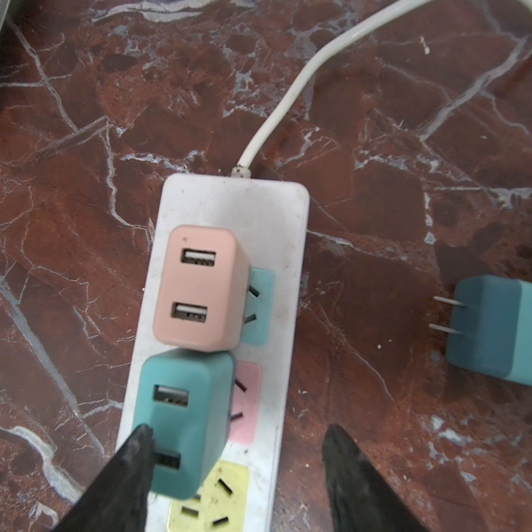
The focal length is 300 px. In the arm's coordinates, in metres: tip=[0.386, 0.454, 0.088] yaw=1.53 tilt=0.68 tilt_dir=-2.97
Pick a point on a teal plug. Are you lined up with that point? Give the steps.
Teal plug: at (185, 415)
Going straight down, the gripper lands at: (254, 406)
Offset right in the picture ≈ -0.017 m
Offset up in the picture ≈ 0.006 m (measured in the arm's xy plane; from this camera angle, the point appears below the landing spot)
Picture right, in the arm's axes = (cos(yaw), sin(yaw)) = (cos(1.53), sin(1.53)) = (0.041, 0.999)
Picture up, in the arm's axes = (-sin(yaw), cos(yaw)) = (-0.999, 0.041)
Move = offset right × picture right + offset up × picture up = -0.017 × (0.041, 0.999) + 0.006 × (-0.999, 0.041) = (-0.007, -0.017) m
Goal = tip + move = (0.386, 0.454) + (-0.007, -0.017) = (0.379, 0.437) m
Distance to move = √((-0.007)² + (-0.017)²) = 0.018 m
Lined up (within 0.02 m)? 0.018 < 0.02, so yes
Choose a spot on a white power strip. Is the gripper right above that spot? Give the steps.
White power strip: at (280, 220)
Going straight down, the gripper lands at: (254, 406)
Offset right in the picture ≈ 0.014 m
Offset up in the picture ≈ 0.082 m
Picture right, in the arm's axes = (cos(yaw), sin(yaw)) = (cos(1.53), sin(1.53)) = (0.041, 0.999)
Picture up, in the arm's axes = (-sin(yaw), cos(yaw)) = (-0.999, 0.041)
Move = offset right × picture right + offset up × picture up = 0.014 × (0.041, 0.999) + 0.082 × (-0.999, 0.041) = (-0.081, 0.017) m
Goal = tip + move = (0.386, 0.454) + (-0.081, 0.017) = (0.305, 0.471) m
Distance to move = √((-0.081)² + 0.017²) = 0.083 m
Lined up (within 0.02 m)? 0.083 ≥ 0.02, so no
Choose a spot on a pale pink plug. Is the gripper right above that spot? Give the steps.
Pale pink plug: at (196, 287)
Going straight down, the gripper lands at: (254, 406)
Offset right in the picture ≈ -0.015 m
Offset up in the picture ≈ 0.044 m
Picture right, in the arm's axes = (cos(yaw), sin(yaw)) = (cos(1.53), sin(1.53)) = (0.041, 0.999)
Picture up, in the arm's axes = (-sin(yaw), cos(yaw)) = (-0.999, 0.041)
Move = offset right × picture right + offset up × picture up = -0.015 × (0.041, 0.999) + 0.044 × (-0.999, 0.041) = (-0.045, -0.013) m
Goal = tip + move = (0.386, 0.454) + (-0.045, -0.013) = (0.341, 0.441) m
Distance to move = √((-0.045)² + (-0.013)²) = 0.047 m
Lined up (within 0.02 m)? 0.047 ≥ 0.02, so no
